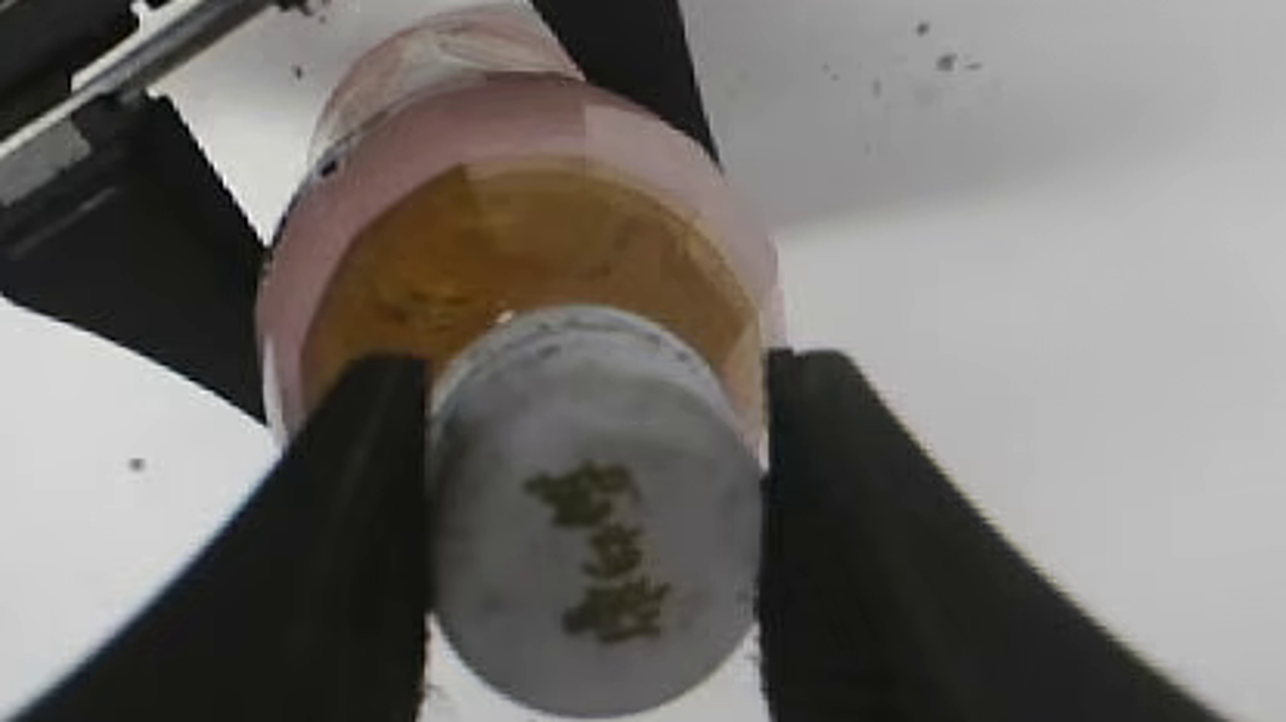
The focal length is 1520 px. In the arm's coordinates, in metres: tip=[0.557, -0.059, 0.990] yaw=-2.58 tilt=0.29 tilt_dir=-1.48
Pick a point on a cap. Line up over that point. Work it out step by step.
Cap: at (596, 556)
Where the gripper would land: (603, 471)
Offset right in the picture ≈ -0.001 m
Offset up in the picture ≈ -0.005 m
Picture right, in the arm's axes = (cos(yaw), sin(yaw)) = (cos(-2.58), sin(-2.58)) = (-0.846, -0.533)
Picture up, in the arm's axes = (-sin(yaw), cos(yaw)) = (0.533, -0.846)
Move = offset right * picture right + offset up * picture up = -0.001 * (-0.846, -0.533) + (-0.005) * (0.533, -0.846) = (-0.002, 0.005) m
New position = tip + move = (0.557, -0.059) + (-0.002, 0.005) = (0.555, -0.054) m
Distance to move = sqrt((-0.002)^2 + 0.005^2) = 0.005 m
Lined up to begin with (within 0.02 m)? 0.005 < 0.02, so yes
